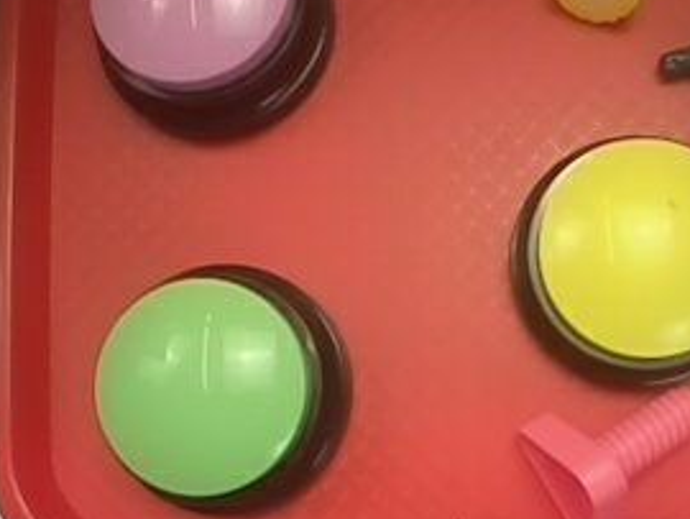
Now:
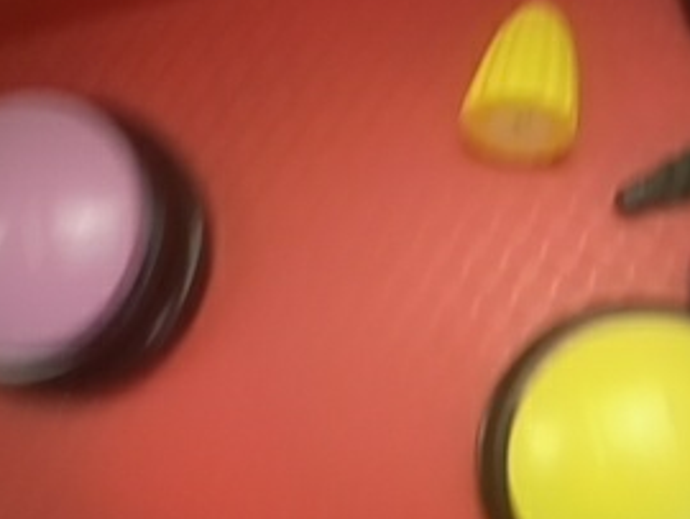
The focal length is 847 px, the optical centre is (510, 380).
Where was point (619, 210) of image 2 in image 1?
[660, 73]
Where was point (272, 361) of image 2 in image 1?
[364, 139]
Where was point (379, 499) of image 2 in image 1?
[429, 260]
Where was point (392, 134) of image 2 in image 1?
out of view
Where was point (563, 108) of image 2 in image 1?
out of view
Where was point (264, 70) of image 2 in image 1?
out of view
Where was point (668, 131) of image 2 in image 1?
out of view
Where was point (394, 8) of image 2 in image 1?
out of view
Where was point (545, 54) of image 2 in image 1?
out of view
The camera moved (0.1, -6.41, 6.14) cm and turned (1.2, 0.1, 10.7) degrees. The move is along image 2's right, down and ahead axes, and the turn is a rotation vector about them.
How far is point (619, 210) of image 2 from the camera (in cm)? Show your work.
Match in image 1: (660, 73)
Lens distortion: small
Without the rotation = (660, 73) rotated by (-1.2, -0.1, -10.7) degrees = (600, 71)
Disparity in y = 71 - 210 = -139 px
Pixels from centre = 71 - 380 = -309 px
Depth = (focal length × move down - pixels from centre × move ahead) / disparity = (847 × (-6.41) - (-309) × 6.14) / (-139) = (-5429.27 - (-1897.26)) / (-139) = -3532.01 / (-139) = 25.4 cm
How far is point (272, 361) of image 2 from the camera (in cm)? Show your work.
Match in image 1: (364, 139)
Lens distortion: small
Without the rotation = (364, 139) rotated by (-1.2, -0.1, -10.7) degrees = (323, 189)
Disparity in y = 189 - 361 = -172 px
Pixels from centre = 189 - 380 = -191 px
Depth = (focal length × move down - pixels from centre × move ahead) / disparity = (847 × (-6.41) - (-191) × 6.14) / (-172) = (-5429.27 - (-1172.74)) / (-172) = -4256.53 / (-172) = 24.7 cm
